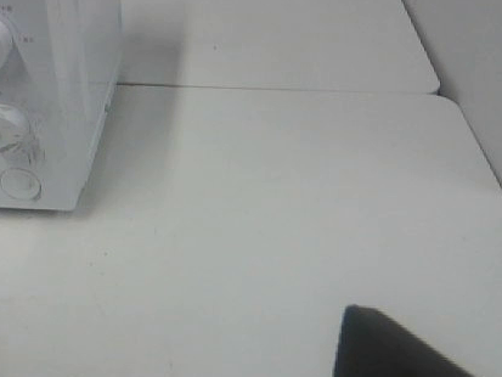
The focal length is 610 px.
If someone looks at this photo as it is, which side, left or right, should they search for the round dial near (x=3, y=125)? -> left
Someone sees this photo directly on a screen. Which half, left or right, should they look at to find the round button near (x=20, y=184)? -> left
